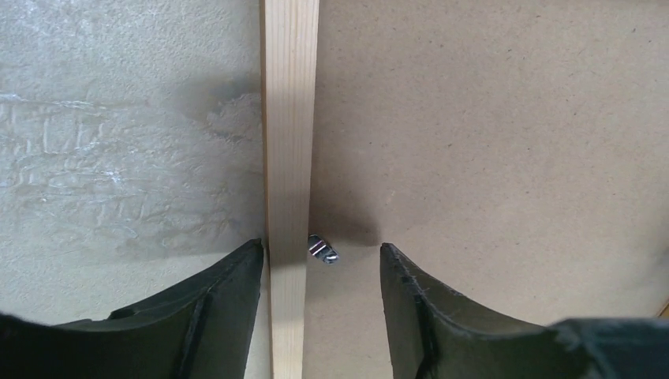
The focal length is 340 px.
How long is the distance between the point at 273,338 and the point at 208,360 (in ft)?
0.30

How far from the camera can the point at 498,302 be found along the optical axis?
0.703ft

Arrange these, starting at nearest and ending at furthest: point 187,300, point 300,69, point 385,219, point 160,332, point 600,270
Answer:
point 160,332 < point 187,300 < point 300,69 < point 385,219 < point 600,270

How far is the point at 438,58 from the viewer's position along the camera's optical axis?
4.97 inches

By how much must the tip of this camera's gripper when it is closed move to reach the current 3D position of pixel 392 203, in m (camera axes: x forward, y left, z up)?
(0.006, -0.032, 0.019)

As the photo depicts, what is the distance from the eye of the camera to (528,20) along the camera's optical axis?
130 millimetres

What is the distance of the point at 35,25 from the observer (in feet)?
0.31

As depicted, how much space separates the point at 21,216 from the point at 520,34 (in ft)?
0.65

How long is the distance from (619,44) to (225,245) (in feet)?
0.63

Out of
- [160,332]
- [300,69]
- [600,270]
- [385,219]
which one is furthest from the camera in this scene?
[600,270]

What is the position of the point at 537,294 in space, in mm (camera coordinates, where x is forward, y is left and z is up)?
(223, -131, -68)

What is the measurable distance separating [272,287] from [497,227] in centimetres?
12.0

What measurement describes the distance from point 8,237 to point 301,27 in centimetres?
13.0

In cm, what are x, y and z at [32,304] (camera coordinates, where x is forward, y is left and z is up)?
(13.8, 12.7, -4.6)

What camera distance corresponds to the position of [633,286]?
251 millimetres

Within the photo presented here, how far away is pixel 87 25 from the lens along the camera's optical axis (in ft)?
0.32

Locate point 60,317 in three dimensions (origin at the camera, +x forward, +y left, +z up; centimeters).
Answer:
(14.5, 12.1, -5.4)

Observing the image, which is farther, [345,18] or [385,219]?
[385,219]

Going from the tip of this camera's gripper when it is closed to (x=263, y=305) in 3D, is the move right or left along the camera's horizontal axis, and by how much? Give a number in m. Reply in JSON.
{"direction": "left", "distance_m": 0.031}

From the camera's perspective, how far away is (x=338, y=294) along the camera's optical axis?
0.18m

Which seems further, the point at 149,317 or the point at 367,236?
the point at 367,236

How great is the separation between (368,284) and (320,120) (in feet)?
0.31

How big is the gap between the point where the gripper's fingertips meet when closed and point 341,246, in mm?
16

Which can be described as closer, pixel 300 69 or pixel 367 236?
pixel 300 69

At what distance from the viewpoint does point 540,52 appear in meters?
0.14

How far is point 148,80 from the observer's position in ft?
0.36

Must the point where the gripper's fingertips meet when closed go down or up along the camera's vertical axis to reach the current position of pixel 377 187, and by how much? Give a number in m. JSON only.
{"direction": "up", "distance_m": 0.026}
